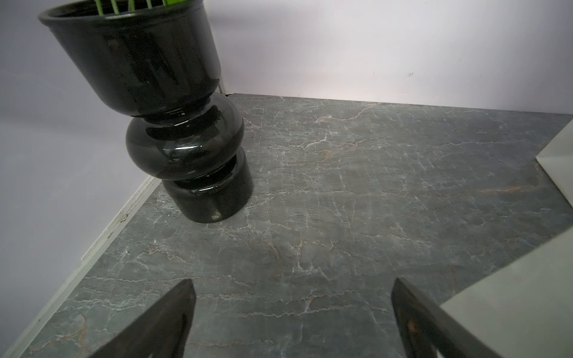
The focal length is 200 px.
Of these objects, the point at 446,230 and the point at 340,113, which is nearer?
the point at 446,230

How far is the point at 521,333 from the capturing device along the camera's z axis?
5.96 inches

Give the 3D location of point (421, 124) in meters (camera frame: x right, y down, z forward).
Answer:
(0.218, -0.080, 0.331)

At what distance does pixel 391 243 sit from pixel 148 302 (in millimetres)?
233

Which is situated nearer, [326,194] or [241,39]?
[326,194]

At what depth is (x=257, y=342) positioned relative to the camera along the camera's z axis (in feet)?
0.512

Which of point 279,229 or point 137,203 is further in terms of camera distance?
point 137,203

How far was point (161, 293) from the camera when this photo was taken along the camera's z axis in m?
0.182

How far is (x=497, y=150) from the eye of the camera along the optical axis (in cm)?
28.3

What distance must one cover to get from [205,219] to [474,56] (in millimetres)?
471

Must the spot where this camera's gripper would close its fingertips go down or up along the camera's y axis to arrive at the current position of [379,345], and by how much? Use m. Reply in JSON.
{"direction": "down", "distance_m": 0.069}

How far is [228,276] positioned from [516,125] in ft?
1.538

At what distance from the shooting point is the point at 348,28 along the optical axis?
34.4 cm

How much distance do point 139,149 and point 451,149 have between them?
1.242 feet

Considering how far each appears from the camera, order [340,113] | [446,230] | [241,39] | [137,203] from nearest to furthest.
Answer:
[446,230] < [137,203] < [340,113] < [241,39]

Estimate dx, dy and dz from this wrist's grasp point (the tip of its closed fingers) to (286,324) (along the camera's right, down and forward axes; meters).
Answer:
(-0.002, 0.062, 0.067)

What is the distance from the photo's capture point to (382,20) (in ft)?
1.072

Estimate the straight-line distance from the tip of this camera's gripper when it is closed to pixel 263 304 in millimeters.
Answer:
96

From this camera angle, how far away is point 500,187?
241 mm

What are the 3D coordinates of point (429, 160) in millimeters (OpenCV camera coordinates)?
(194, -21, 278)

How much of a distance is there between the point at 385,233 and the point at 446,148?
6.98 inches

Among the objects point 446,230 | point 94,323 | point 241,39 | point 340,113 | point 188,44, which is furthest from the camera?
point 241,39

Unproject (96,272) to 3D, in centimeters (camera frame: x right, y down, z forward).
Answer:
(-19.0, 8.9, 19.7)

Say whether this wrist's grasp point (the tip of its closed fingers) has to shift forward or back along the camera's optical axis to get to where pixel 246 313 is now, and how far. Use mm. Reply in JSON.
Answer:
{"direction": "forward", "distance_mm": 74}

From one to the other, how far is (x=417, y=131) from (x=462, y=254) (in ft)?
0.633

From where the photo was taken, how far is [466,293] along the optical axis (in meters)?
0.171

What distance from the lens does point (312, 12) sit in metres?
0.341
